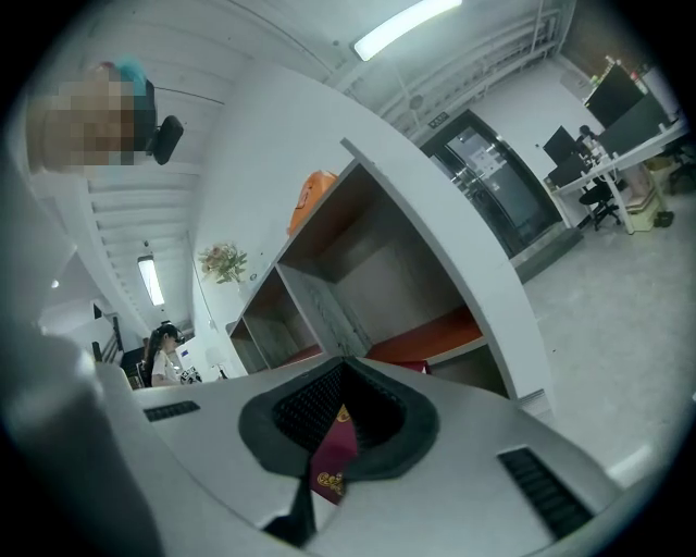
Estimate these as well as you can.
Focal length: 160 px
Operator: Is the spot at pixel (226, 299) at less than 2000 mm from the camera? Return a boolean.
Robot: True
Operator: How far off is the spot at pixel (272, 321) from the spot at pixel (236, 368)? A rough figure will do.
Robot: Roughly 1242 mm
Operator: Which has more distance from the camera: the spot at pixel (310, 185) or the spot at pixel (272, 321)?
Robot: The spot at pixel (272, 321)
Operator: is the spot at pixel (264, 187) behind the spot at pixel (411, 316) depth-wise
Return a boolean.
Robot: True
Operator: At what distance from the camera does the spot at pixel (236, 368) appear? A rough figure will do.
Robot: Roughly 1244 mm
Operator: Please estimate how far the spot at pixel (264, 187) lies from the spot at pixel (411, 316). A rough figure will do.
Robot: Roughly 634 mm
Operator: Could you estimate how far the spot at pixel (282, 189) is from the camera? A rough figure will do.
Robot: Roughly 478 mm
